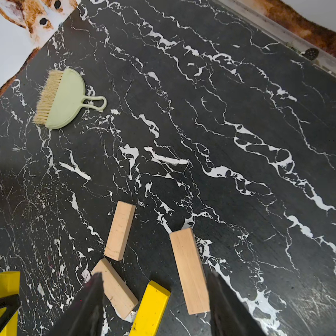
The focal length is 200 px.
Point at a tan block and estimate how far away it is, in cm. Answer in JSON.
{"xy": [188, 272], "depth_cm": 24.6}
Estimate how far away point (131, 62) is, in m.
0.362
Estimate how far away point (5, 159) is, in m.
0.426
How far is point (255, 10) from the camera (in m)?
0.344
